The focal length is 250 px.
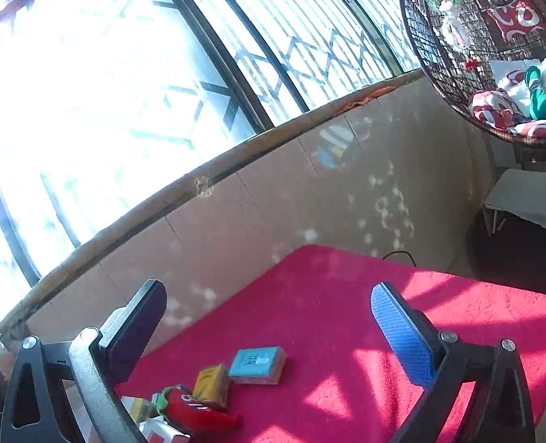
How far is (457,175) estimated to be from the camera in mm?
1042

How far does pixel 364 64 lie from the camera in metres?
1.038

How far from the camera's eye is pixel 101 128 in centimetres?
61.9

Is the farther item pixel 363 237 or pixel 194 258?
pixel 363 237

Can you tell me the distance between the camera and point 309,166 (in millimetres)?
653

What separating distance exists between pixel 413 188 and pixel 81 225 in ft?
3.785

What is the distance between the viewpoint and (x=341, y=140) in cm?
69.9

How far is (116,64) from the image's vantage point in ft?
1.983

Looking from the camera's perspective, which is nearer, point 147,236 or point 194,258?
point 147,236

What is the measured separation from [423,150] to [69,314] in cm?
133.0

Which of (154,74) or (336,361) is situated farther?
(154,74)

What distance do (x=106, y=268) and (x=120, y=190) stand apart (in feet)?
0.993

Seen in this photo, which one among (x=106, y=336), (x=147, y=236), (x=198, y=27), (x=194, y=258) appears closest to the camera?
(x=106, y=336)

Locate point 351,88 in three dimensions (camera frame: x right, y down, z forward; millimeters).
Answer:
(369, -621, 1003)

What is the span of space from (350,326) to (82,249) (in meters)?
0.587

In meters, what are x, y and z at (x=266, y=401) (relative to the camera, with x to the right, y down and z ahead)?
(-0.007, 0.235, 0.262)

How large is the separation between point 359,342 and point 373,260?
172 mm

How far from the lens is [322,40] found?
93.3 centimetres

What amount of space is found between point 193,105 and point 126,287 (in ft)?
1.990

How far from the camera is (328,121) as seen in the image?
680 mm

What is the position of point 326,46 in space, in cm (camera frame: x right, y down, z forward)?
(25.8, -82.8, 94.3)

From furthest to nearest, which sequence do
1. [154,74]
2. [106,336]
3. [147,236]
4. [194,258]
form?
[154,74] > [194,258] > [147,236] > [106,336]

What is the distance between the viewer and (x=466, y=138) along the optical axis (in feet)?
3.677
